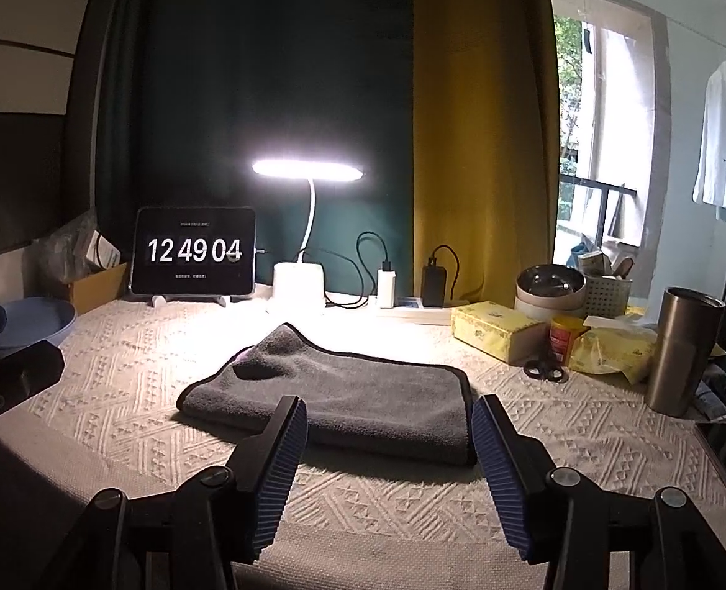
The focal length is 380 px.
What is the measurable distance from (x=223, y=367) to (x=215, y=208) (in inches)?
14.95

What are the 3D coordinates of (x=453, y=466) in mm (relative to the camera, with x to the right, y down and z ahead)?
(79, 153, 309)

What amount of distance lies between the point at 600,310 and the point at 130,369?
72.3 cm

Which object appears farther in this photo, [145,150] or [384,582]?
[145,150]

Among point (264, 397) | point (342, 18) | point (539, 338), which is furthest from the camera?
point (342, 18)

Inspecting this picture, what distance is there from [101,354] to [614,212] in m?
2.770

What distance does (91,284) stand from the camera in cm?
56.2

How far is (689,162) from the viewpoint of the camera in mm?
1608

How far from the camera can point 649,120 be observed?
1676 millimetres

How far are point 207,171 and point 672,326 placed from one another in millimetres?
823

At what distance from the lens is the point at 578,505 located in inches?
2.39

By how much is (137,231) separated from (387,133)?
1.672 ft

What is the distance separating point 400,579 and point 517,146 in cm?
63.0

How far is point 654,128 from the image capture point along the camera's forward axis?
5.454 feet

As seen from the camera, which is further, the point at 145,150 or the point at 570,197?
the point at 570,197

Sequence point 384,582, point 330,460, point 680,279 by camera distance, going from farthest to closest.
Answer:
point 680,279
point 330,460
point 384,582

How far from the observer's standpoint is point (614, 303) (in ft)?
1.837

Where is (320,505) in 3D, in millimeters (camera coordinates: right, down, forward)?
(-35, 162, 264)

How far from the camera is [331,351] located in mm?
505

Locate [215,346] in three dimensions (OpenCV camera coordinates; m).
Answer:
(-0.211, 0.072, 0.515)

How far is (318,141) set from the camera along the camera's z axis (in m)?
0.654

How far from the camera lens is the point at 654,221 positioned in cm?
182.9

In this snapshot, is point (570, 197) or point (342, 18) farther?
point (570, 197)
